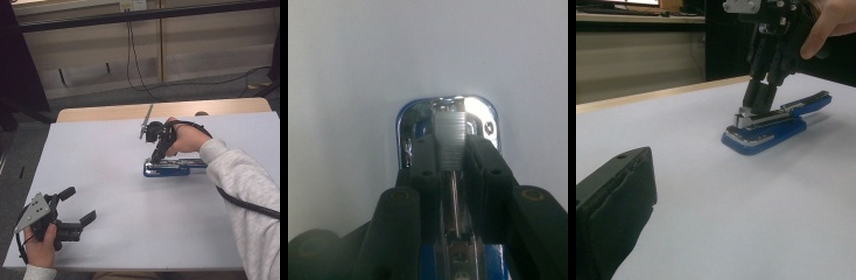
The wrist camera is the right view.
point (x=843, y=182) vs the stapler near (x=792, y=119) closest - Point (x=843, y=182)
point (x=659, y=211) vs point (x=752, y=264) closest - Point (x=752, y=264)
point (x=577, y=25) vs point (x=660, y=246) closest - Point (x=660, y=246)
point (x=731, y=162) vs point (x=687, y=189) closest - Point (x=687, y=189)
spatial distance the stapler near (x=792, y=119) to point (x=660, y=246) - 254 millimeters
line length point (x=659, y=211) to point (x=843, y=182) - 191 millimeters
